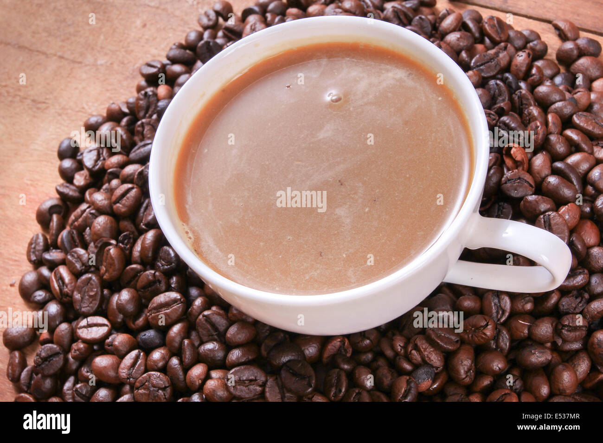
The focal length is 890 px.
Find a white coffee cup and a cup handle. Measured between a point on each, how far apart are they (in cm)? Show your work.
White coffee cup: pixel (399, 281), depth ~ 20.5 cm
Cup handle: pixel (516, 244), depth ~ 21.3 cm
Difference across the image ~ 3.0 cm
Depth difference = 21.3 - 20.5 = 0.8 cm
Total distance = sqrt(difference across the image**2 + depth difference**2) = sqrt(3.0**2 + 0.8**2) = 3.1 cm
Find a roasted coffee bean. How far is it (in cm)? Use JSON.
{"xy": [87, 294], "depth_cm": 26.1}
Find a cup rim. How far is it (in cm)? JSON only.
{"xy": [365, 288], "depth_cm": 20.4}
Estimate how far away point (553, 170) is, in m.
0.265
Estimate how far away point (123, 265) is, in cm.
26.3
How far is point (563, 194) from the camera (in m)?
0.256
